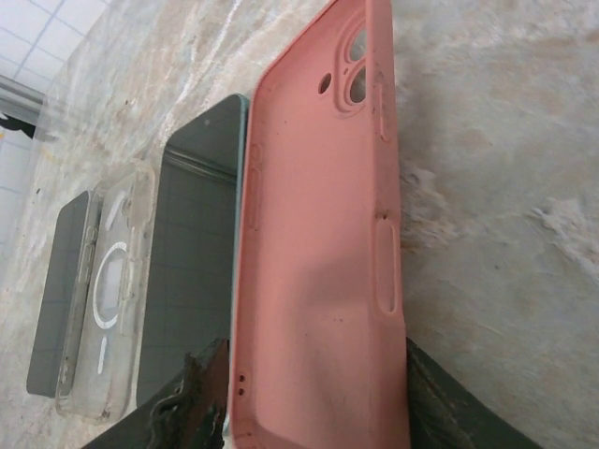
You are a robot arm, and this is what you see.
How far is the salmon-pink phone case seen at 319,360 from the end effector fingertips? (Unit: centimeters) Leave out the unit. 1.3
